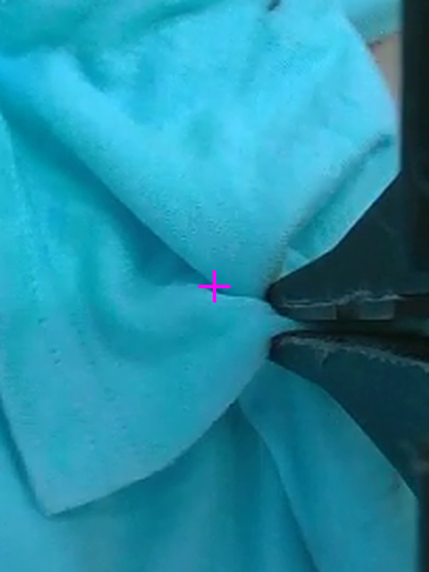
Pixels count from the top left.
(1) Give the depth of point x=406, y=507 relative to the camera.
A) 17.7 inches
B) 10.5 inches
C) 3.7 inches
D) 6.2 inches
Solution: D
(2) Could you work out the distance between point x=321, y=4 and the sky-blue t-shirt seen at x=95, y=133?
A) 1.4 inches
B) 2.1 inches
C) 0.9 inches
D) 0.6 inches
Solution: B
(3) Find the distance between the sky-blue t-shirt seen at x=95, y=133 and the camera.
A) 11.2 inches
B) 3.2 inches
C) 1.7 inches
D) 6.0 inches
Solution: D
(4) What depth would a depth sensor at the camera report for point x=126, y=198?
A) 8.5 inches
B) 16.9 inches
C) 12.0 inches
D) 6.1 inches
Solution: D
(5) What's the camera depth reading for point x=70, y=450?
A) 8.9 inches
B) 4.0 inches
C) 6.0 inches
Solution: C
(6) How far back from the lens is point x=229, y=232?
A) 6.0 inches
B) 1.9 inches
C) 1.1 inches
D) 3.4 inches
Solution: A
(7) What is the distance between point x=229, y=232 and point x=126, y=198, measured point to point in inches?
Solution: 0.8 inches
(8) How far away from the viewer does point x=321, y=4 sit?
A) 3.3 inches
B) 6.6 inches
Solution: B
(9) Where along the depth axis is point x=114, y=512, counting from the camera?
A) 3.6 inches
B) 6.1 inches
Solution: B
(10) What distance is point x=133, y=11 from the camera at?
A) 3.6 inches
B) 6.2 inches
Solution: B
